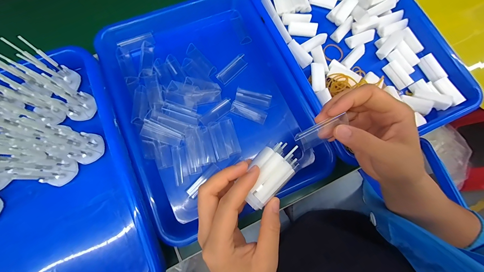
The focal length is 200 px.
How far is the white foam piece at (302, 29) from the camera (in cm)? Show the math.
Edge pixels: (287, 28), (317, 30)
Physical size ≈ 4.9 cm
Size in the image = √((317 − 287)² + (30 − 28)²) = 30 px
Depth = focal length × physical size / size in the image = 200 × 4.9 / 30 = 32.7 cm
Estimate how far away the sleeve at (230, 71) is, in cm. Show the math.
Edge pixels: (217, 79), (244, 55)
Physical size ≈ 5.8 cm
Size in the image = √((244 − 217)² + (79 − 55)²) = 36 px
Depth = focal length × physical size / size in the image = 200 × 5.8 / 36 = 32.2 cm
